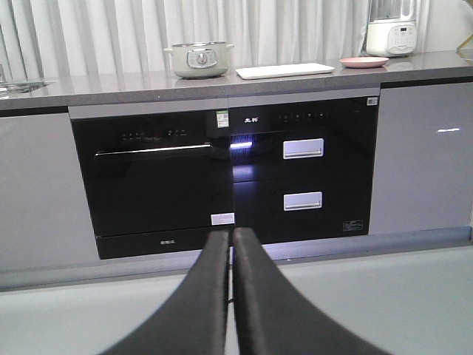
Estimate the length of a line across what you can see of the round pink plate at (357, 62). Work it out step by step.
Real size ≈ 18.1 cm
Edges: (340, 62), (386, 62)
Size in the image = 386 − 340 = 46 px
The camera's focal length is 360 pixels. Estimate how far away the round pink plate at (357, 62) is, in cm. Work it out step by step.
Distance = focal length × real size / size in the image = 360 × 18.1 / 46 = 141.7 cm
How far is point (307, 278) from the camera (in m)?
1.546
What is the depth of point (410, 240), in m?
1.659
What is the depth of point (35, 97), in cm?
131.2
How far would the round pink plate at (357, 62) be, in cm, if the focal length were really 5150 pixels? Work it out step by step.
Distance = focal length × real size / size in the image = 5150 × 18.1 / 46 = 2026.4 cm
